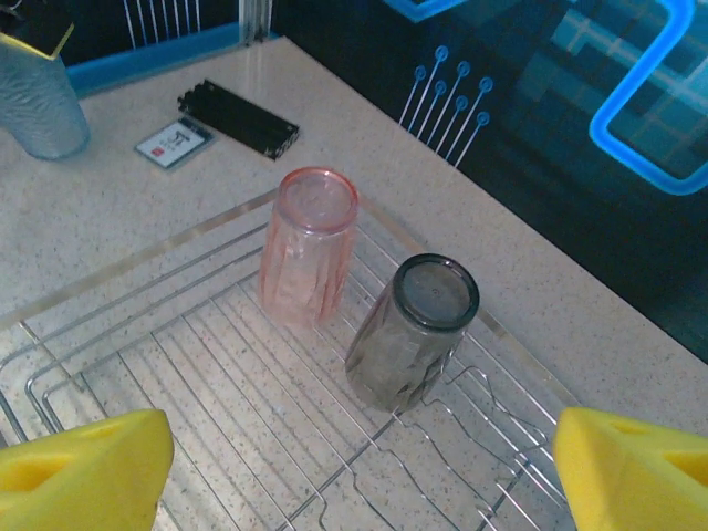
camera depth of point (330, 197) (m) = 0.32
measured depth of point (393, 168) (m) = 0.60
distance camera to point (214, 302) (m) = 0.43
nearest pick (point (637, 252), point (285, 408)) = point (285, 408)
